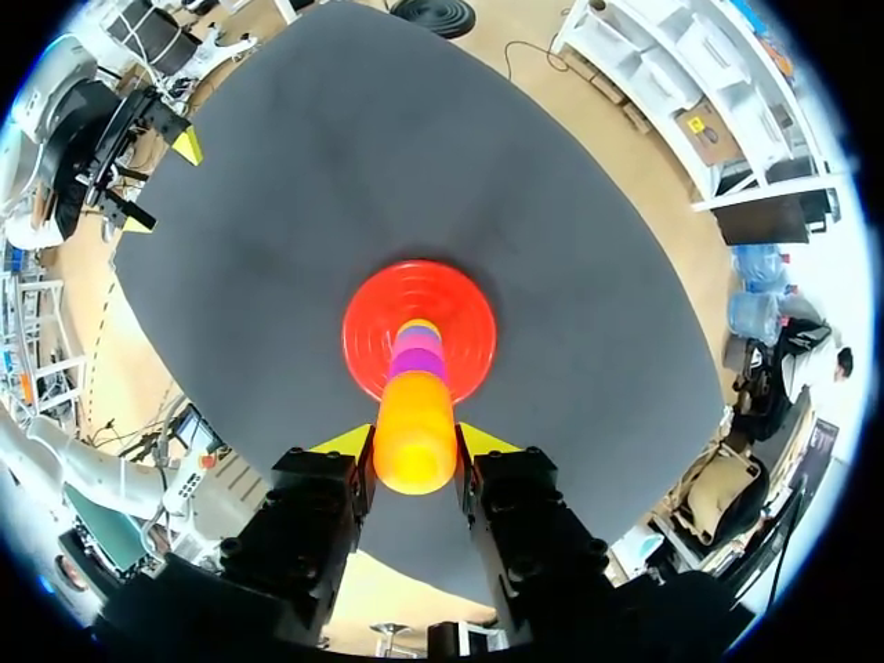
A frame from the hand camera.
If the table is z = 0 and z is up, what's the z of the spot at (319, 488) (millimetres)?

approx. 267 millimeters

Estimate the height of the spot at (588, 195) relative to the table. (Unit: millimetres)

approx. 0 millimeters

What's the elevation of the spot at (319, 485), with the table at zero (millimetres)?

approx. 267 millimeters

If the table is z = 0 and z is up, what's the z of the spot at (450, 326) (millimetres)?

approx. 21 millimeters

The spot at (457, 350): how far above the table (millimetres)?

approx. 21 millimeters

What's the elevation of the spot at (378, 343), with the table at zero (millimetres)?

approx. 22 millimeters

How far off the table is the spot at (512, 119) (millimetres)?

approx. 0 millimeters

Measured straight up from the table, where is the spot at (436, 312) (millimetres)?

approx. 21 millimeters

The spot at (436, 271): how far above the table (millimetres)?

approx. 19 millimeters

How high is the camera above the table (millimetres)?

approx. 326 millimeters

